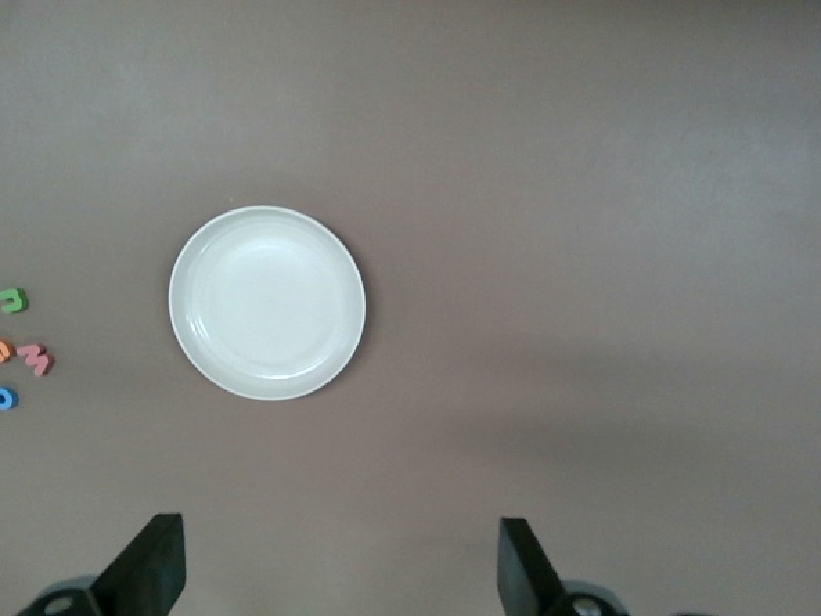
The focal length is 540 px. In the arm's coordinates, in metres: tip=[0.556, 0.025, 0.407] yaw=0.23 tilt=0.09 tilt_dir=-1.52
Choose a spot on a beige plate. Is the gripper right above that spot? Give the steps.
Beige plate: pixel (267, 303)
Spot straight below the gripper: (373, 312)
Error right in the picture: about -0.109 m
Error up in the picture: about 0.011 m
Picture right, in the arm's axes = (cos(yaw), sin(yaw)) = (cos(0.23), sin(0.23)) = (0.974, 0.228)
Picture up, in the arm's axes = (-sin(yaw), cos(yaw)) = (-0.228, 0.974)
Move = error right * picture right + error up * picture up = -0.109 * (0.974, 0.228) + 0.011 * (-0.228, 0.974) = (-0.109, -0.014) m
Target = tip + move = (0.556, 0.025) + (-0.109, -0.014) = (0.447, 0.011) m
Length of the move = sqrt((-0.109)^2 + (-0.014)^2) = 0.110 m
Lined up (within 0.02 m)? 0.110 >= 0.02, so no
